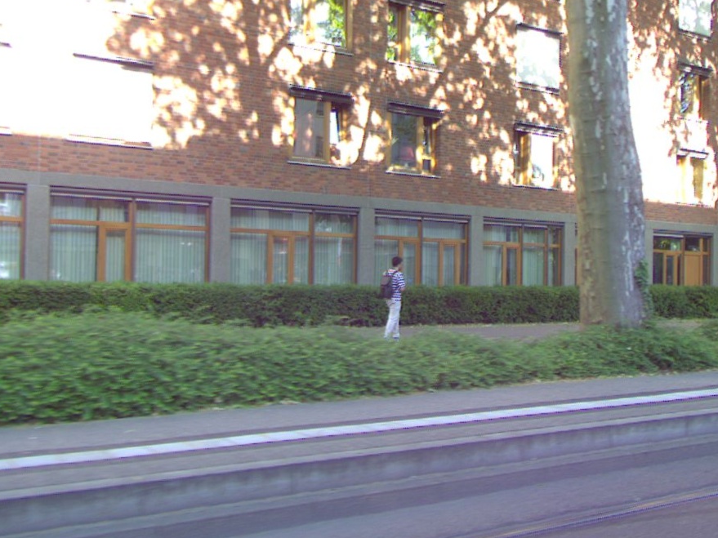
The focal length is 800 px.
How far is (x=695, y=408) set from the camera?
7498 mm

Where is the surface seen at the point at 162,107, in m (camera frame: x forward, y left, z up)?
(19.13, 4.76, 3.75)

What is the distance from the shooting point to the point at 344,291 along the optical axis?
19978 mm

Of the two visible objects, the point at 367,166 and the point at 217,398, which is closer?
the point at 217,398

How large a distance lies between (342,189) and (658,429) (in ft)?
51.2

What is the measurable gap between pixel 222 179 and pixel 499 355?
1229 centimetres

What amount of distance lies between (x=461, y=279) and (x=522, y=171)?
509 centimetres

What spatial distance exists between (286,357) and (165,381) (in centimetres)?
132

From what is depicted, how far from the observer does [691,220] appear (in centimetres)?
3135

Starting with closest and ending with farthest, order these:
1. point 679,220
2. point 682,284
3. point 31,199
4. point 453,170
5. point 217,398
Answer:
point 217,398 < point 31,199 < point 453,170 < point 682,284 < point 679,220

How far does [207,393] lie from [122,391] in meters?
0.83

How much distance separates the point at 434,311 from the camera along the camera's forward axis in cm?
2198

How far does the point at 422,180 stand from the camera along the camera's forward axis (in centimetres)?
2388

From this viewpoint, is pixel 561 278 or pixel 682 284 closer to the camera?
pixel 561 278

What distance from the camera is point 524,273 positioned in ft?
88.7

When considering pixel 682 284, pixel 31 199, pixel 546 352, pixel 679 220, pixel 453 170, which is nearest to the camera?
pixel 546 352

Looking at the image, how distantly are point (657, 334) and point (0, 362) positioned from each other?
27.4ft

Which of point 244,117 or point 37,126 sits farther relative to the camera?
point 244,117

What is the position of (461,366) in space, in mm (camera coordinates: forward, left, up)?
(9163, -1133, -1052)

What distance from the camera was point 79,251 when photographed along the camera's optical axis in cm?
1854

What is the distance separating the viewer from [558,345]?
1052 cm

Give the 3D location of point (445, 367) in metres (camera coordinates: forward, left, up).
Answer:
(9.00, -0.94, -1.05)

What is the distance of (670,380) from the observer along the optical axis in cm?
924
